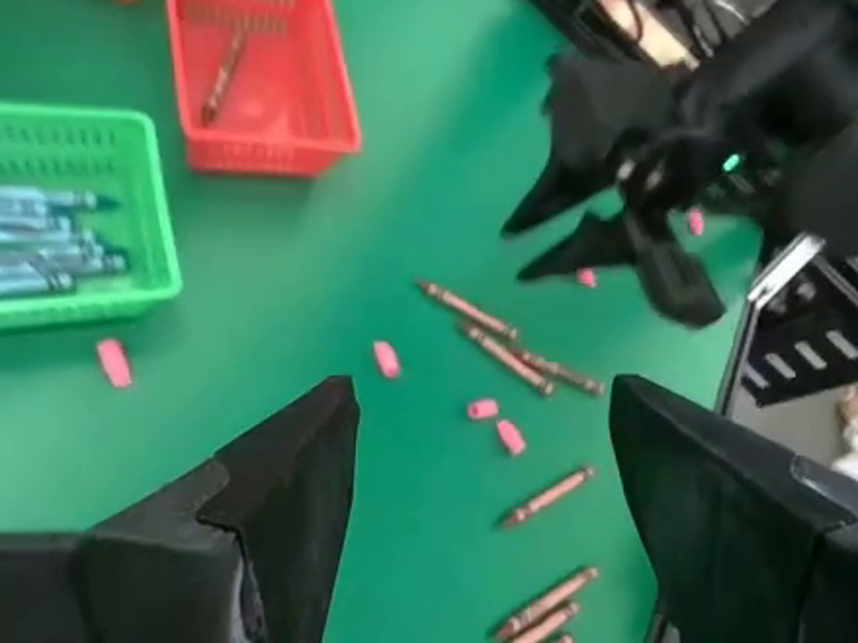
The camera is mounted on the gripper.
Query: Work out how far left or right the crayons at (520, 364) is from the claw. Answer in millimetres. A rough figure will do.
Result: Right 61 mm
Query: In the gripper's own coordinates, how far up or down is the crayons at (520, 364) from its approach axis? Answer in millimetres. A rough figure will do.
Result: Down 159 mm
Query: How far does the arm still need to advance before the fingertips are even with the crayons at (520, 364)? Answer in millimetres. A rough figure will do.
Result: 342 mm
